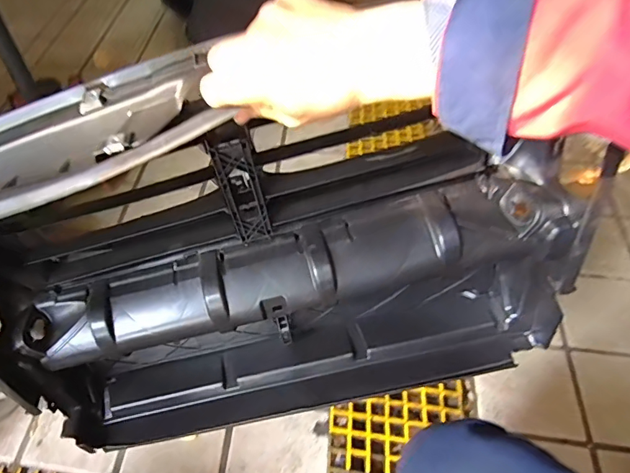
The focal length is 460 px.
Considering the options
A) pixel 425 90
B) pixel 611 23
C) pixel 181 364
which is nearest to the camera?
pixel 611 23

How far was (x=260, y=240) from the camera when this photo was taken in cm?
65.1

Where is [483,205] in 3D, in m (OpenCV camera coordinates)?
(0.215, -0.038, 0.658)

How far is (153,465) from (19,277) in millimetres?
489

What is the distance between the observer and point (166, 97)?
0.48 metres

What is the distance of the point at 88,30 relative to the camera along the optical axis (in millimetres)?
2052

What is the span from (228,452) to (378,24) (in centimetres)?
84.6

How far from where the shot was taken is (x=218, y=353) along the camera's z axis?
83.1 centimetres

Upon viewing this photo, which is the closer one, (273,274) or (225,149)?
(225,149)

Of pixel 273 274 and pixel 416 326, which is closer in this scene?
pixel 273 274

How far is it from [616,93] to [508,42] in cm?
6.7

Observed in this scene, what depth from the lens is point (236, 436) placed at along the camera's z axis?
925mm

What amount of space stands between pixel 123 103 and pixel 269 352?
500 millimetres

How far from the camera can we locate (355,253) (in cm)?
63.7

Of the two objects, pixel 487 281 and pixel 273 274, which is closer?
pixel 273 274

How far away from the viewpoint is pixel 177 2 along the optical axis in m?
1.87

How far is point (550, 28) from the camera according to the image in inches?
11.61

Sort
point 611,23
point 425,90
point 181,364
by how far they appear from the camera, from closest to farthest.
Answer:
point 611,23 → point 425,90 → point 181,364

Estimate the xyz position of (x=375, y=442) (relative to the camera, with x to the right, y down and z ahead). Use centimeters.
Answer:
(11.8, 43.0, 95.6)

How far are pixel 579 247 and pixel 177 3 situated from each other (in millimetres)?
1822

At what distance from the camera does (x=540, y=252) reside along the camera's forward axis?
2.125 ft

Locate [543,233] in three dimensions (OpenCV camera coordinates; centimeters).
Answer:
(27.7, 0.0, 63.0)

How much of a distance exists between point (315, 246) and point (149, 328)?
0.26 meters
